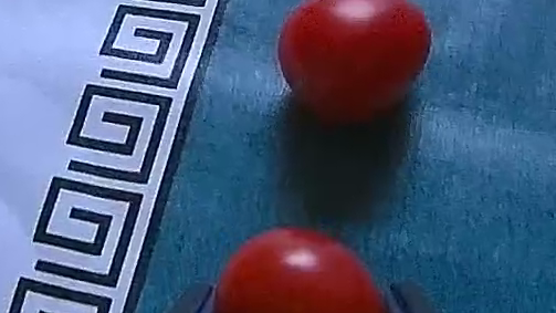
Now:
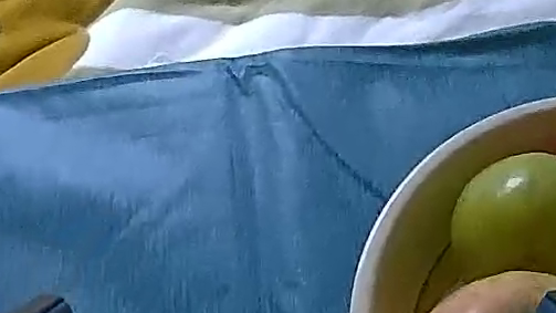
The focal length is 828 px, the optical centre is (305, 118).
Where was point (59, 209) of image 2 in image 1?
out of view
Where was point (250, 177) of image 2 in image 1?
out of view
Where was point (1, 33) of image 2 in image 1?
out of view
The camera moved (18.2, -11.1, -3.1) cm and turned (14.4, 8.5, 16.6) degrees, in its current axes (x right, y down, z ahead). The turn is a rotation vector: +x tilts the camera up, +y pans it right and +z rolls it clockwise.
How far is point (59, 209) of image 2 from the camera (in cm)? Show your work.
Same point in image 1: out of view, so can't triangulate
Depth by eye ≈ 32.4 cm
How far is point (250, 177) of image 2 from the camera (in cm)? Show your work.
Same point in image 1: out of view, so can't triangulate
Depth by eye ≈ 33.2 cm
